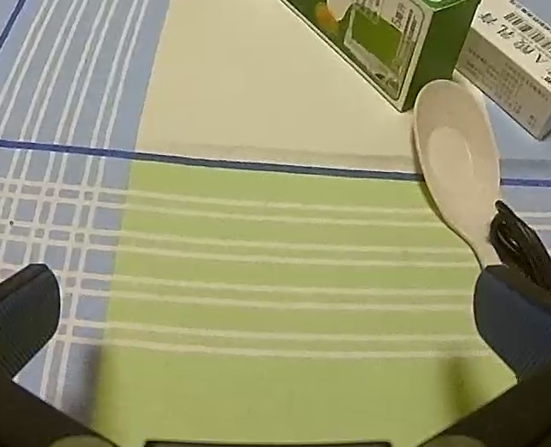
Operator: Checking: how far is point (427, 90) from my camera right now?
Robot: 0.246 meters.
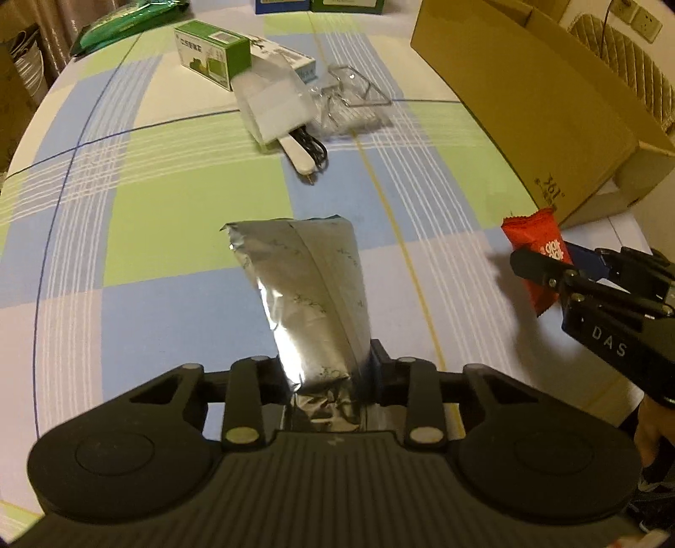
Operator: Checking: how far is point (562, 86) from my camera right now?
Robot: 0.179 meters.
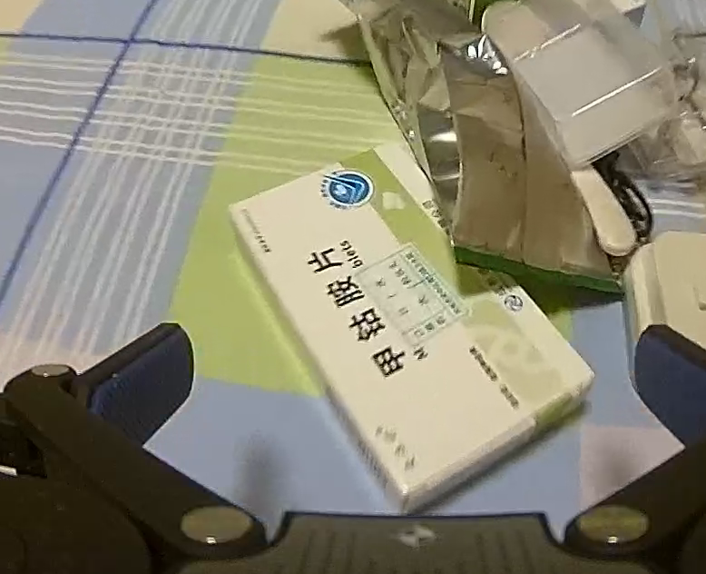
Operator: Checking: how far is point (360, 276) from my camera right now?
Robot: 0.225 meters.
